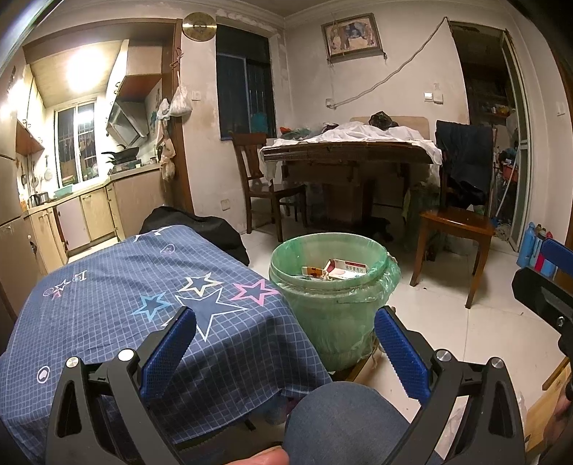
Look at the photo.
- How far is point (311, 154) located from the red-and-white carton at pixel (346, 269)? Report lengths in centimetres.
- 66 cm.
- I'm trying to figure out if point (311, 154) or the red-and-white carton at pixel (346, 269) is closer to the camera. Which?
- The red-and-white carton at pixel (346, 269).
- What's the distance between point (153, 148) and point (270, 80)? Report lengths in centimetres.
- 149 cm.
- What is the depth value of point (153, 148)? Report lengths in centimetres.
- 189 cm.
